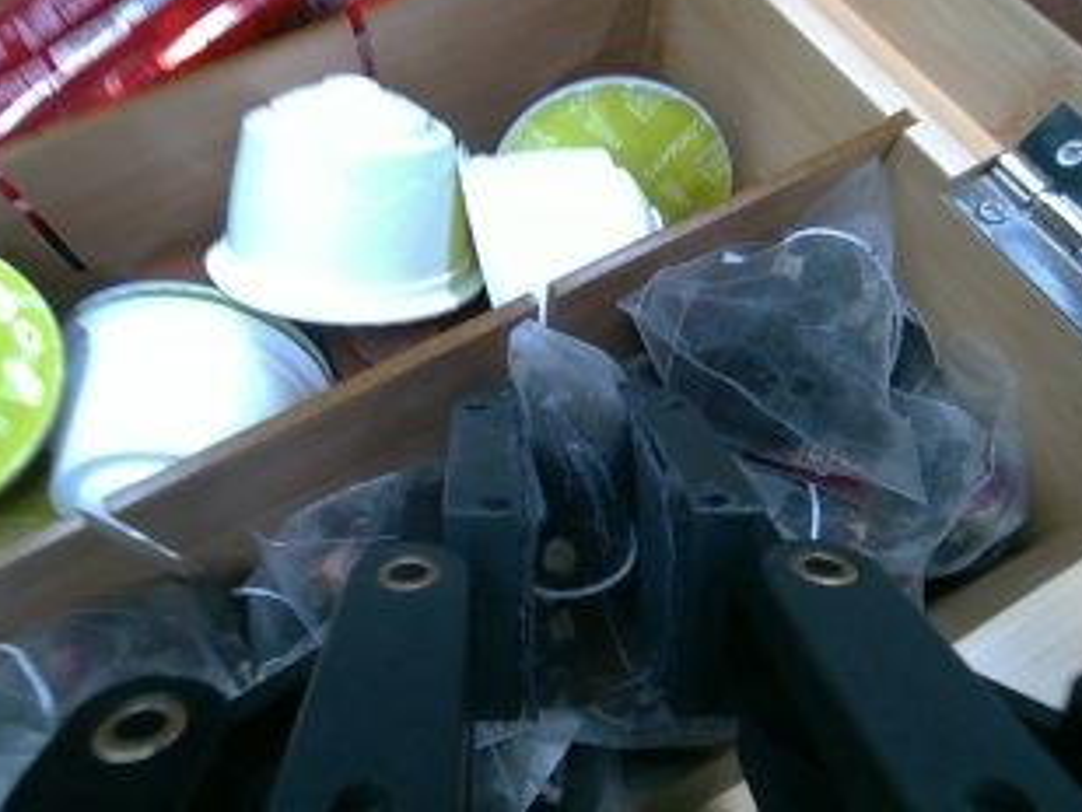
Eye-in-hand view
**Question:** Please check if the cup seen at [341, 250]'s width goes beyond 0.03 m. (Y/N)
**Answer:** Y

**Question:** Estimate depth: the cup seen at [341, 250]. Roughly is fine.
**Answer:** 13 cm

